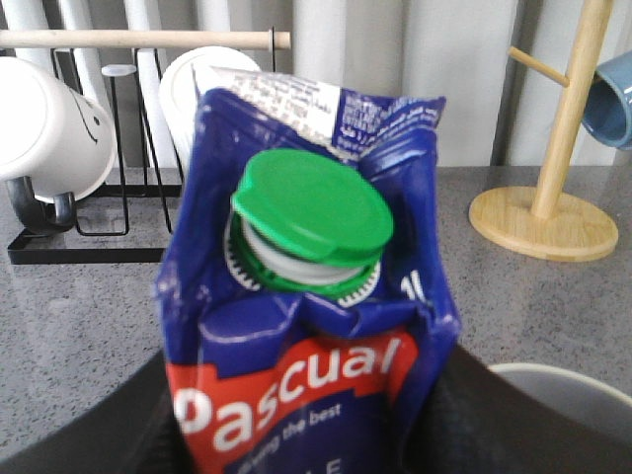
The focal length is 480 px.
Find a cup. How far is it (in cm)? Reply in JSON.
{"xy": [606, 120], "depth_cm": 44.7}
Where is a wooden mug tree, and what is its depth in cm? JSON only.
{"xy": [543, 222], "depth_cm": 46.6}
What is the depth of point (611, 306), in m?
0.375
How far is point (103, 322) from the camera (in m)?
0.346
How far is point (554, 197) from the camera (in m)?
0.459
